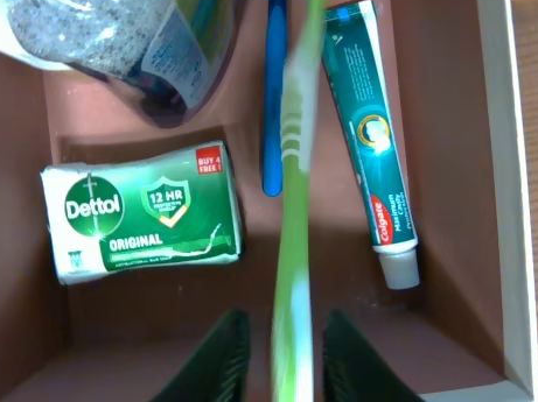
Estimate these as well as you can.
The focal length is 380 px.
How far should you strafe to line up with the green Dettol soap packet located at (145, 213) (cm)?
6 centimetres to the left
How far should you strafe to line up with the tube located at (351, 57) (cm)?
4 centimetres to the right
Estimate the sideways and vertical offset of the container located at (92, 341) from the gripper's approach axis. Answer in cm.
10 centimetres to the left, 9 centimetres down
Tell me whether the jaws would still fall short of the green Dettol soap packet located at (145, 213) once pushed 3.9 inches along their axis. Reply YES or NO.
NO
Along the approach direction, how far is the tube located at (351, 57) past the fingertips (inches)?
5 inches
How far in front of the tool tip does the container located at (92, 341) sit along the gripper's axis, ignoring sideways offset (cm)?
7 centimetres
